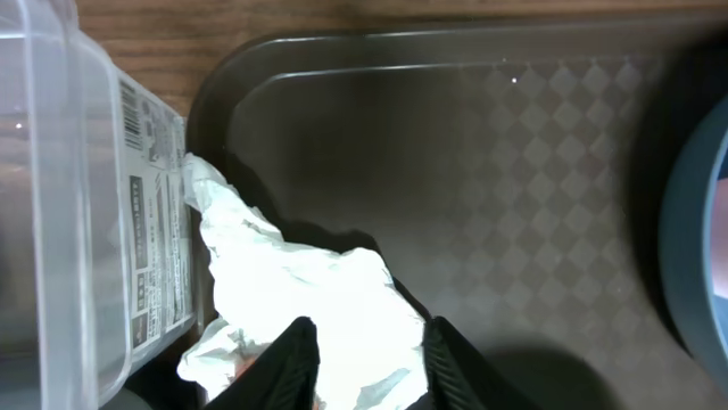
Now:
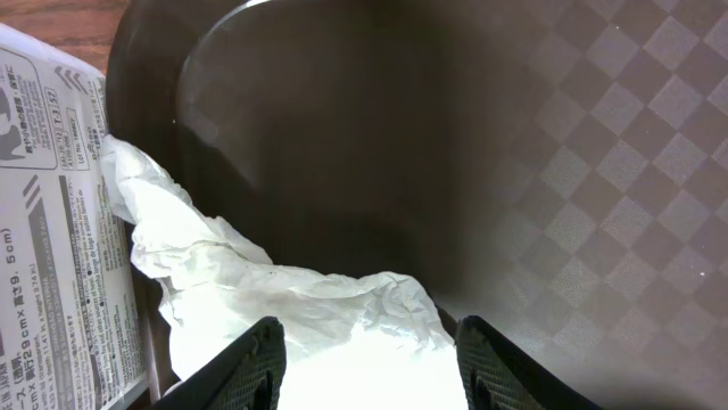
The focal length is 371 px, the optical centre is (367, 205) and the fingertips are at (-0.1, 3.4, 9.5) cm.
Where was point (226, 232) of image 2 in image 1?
[258, 218]
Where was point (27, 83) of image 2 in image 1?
[157, 120]
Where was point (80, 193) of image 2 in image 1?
[172, 186]
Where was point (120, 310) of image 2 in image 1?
[185, 265]
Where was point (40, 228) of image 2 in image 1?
[159, 203]
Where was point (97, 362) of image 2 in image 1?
[175, 293]
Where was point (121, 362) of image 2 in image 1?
[184, 299]
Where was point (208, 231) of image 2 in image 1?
[248, 216]
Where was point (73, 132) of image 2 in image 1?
[171, 149]
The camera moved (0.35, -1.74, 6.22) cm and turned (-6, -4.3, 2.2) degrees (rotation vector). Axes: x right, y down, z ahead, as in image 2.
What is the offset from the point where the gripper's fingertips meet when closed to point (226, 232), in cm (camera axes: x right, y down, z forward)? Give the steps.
In image 1: (258, 218)
Lens distortion: small
Corrected for the turn = (258, 218) rotated by (6, 4.3, -2.2) degrees = (287, 183)
Disparity in x = 287 - 226 = 61 px
Pixels from centre = 287 - 367 = -80 px
Depth = (focal length * move right - pixels from centre * move ahead) / disparity = (371 * 0.35 - (-80) * 6.22) / 61 = (129.85 - (-497.6)) / 61 = 627.45 / 61 = 10.3 cm
Right of the camera = (x - centre x) * depth / focal length = (226 - 367) * 10.3 / 371 = -3.9 cm
Down from the camera = (y - centre y) * depth / focal length = (232 - 205) * 10.3 / 371 = 0.7 cm
From the fingertips = (right, down, depth) - fingertips = (-3.9, 0.7, 10.3) - (-0.1, 3.4, 9.5) = (-3.8, -2.7, 0.8) cm
Between the fingers? no
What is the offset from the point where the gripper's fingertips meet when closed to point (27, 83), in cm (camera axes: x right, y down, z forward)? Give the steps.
In image 1: (157, 120)
Lens distortion: small
Corrected for the turn = (157, 120) rotated by (6, 4.3, -2.2) degrees = (183, 90)
Disparity in x = 183 - 27 = 156 px
Pixels from centre = 183 - 367 = -184 px
Depth = (focal length * move right - pixels from centre * move ahead) / disparity = (371 * 0.35 - (-184) * 6.22) / 156 = (129.85 - (-1144.48)) / 156 = 1274.33 / 156 = 8.2 cm
Right of the camera = (x - centre x) * depth / focal length = (27 - 367) * 8.2 / 371 = -7.5 cm
Down from the camera = (y - centre y) * depth / focal length = (83 - 205) * 8.2 / 371 = -2.7 cm
From the fingertips = (right, down, depth) - fingertips = (-7.5, -2.7, 8.2) - (-0.1, 3.4, 9.5) = (-7.4, -6.1, -1.3) cm
Between the fingers? no
